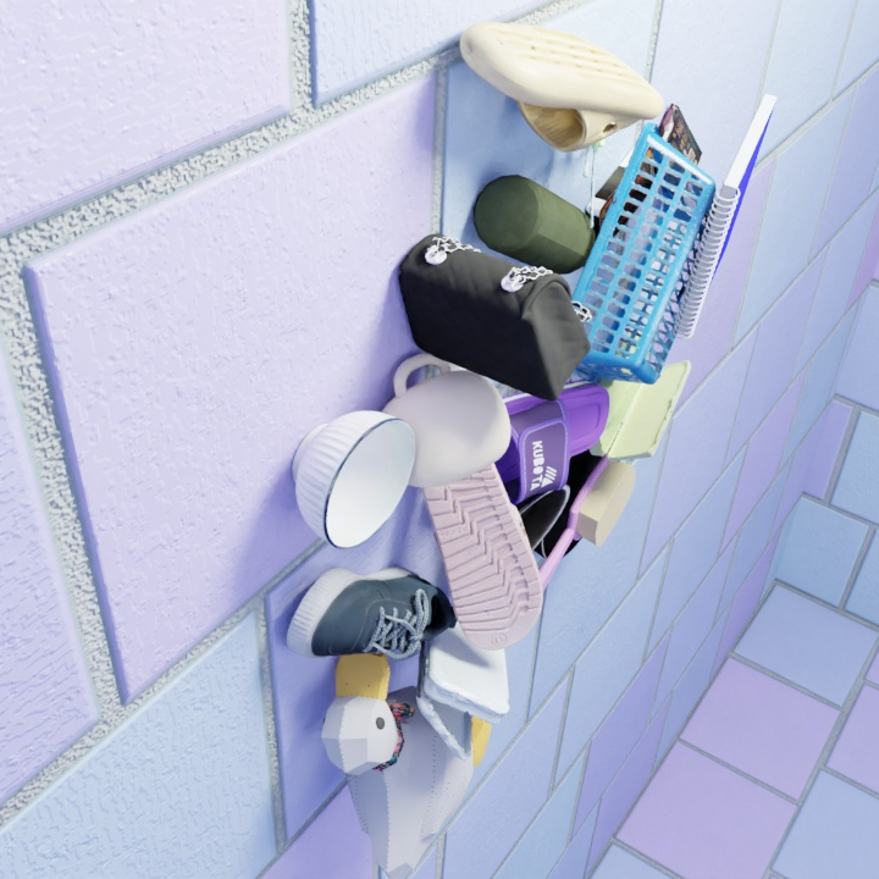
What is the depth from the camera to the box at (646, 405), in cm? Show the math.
Edge pixels: (591, 451), (689, 364)
Physical span across the line of sight ≈ 17.1 cm
Span in the image = √((689 − 591)² + (451 − 364)²) = 131 px
Focal length ≈ 1120 px
Depth = focal length × physical span / span in the image = 1120 × 17.1 / 131 = 146.2 cm
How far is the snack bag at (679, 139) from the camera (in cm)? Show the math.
Edge pixels: (667, 108), (697, 166)
Physical span across the line of sight ≈ 8.1 cm
Span in the image = √((697 − 667)² + (166 − 108)²) = 65 px
Depth = focal length × physical span / span in the image = 1120 × 8.1 / 65 = 139.6 cm
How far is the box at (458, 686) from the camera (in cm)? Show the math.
Edge pixels: (459, 625), (459, 756)
Physical span across the line of sight ≈ 14.1 cm
Span in the image = 756 − 625 = 131 px
Depth = focal length × physical span / span in the image = 1120 × 14.1 / 131 = 120.5 cm
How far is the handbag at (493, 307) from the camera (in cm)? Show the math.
Edge pixels: (397, 274), (589, 350)
Physical span across the line of sight ≈ 17.7 cm
Span in the image = √((589 − 397)² + (350 − 274)²) = 206 px
Depth = focal length × physical span / span in the image = 1120 × 17.7 / 206 = 96.2 cm
